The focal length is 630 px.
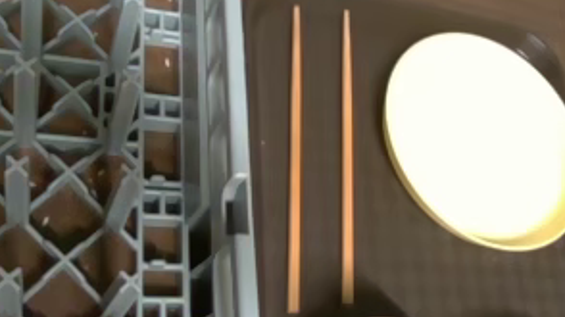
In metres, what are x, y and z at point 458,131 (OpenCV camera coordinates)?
(0.139, -0.021, 0.506)

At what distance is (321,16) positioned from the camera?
0.505 metres

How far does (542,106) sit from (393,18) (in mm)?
147

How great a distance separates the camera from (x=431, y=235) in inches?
18.14

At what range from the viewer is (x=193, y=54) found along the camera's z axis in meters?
0.402

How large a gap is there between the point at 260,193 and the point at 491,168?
0.199 meters

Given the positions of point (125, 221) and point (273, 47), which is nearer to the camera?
point (125, 221)

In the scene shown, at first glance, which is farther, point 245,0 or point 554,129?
point 554,129

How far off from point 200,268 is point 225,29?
13.6cm

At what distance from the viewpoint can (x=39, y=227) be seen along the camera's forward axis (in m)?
0.354

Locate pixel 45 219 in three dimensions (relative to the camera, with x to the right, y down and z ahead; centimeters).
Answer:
(-13.9, 3.6, 35.6)

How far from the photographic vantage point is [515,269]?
47.8 centimetres

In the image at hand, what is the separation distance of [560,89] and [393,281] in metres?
0.258

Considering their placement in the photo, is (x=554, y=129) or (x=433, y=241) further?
(x=554, y=129)

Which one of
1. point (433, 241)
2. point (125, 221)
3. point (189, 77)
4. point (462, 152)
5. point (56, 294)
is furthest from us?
point (462, 152)

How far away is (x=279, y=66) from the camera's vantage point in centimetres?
47.0

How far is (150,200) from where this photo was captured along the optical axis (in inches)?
15.00

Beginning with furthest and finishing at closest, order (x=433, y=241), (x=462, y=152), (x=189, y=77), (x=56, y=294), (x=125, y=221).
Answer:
(x=462, y=152) > (x=433, y=241) > (x=189, y=77) > (x=125, y=221) > (x=56, y=294)

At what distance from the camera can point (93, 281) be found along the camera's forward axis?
0.352 metres

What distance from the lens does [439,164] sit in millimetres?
485

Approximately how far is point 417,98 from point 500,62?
92 millimetres

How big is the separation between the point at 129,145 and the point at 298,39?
167 millimetres

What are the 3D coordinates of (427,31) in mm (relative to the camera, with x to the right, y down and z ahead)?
(122, -106, 541)
